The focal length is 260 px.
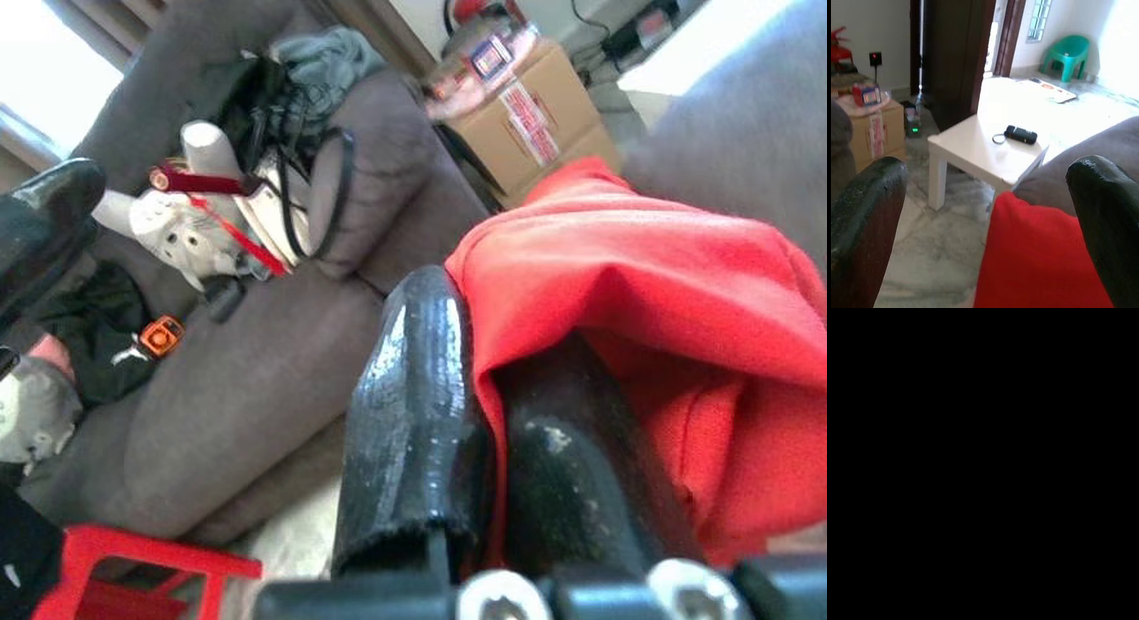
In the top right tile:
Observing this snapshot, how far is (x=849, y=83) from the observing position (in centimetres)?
93.1

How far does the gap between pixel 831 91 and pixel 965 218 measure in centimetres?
69.8

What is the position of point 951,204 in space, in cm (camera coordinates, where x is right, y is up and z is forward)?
(-14.9, -22.5, 112.7)

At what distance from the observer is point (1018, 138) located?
98.4cm

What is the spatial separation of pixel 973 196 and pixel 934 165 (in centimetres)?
31.3

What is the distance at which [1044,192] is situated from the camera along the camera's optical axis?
44.8cm

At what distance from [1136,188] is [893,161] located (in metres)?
0.078

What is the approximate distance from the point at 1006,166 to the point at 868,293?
79.0 centimetres

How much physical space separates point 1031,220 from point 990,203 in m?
0.849

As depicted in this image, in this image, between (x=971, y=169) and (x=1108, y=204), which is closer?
(x=1108, y=204)

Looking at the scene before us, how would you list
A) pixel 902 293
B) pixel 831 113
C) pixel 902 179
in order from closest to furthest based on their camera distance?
pixel 902 179, pixel 831 113, pixel 902 293

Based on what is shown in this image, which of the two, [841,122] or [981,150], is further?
[981,150]

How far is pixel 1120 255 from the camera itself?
0.071 metres

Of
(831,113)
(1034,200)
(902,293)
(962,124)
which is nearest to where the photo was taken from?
(1034,200)

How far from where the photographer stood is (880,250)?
0.071 meters

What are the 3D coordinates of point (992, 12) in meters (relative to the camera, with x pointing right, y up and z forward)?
(0.025, 0.499, 0.912)

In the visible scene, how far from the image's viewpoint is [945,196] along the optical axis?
1.162 m

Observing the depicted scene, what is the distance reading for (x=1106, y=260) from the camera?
77mm

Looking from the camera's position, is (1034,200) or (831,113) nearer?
(1034,200)

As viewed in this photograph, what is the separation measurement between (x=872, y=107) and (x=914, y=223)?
0.475 m

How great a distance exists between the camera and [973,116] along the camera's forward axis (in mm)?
1091

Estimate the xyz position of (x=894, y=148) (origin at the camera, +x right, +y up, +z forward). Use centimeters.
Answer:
(-35.1, 1.8, 98.2)

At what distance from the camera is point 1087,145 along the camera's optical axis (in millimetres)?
606
